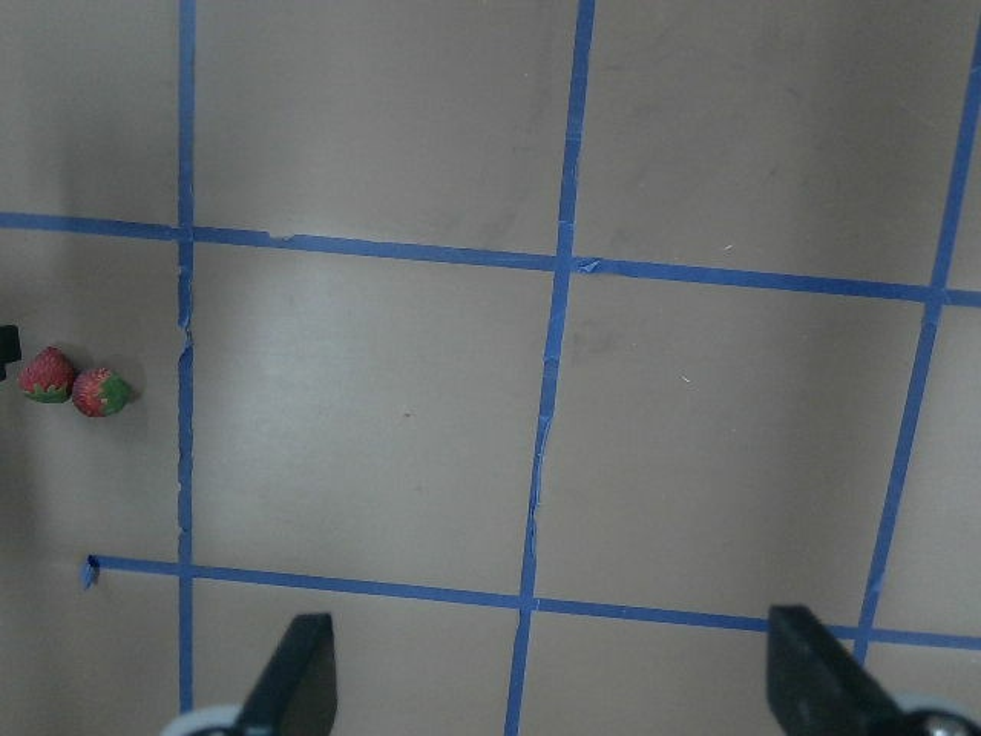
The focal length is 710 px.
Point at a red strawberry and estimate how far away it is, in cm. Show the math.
Location: (46, 382)
Edges: (33, 362), (67, 399)
Span in the image = √((67 - 33)² + (399 - 362)²) = 50 px
Real span ≈ 3.1 cm
Distance from the camera = focal length × real span / span in the image = 710 × 3.1 / 50 = 44.0 cm
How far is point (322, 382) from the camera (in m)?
0.478
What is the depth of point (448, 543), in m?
0.498
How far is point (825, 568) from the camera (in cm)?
49.1
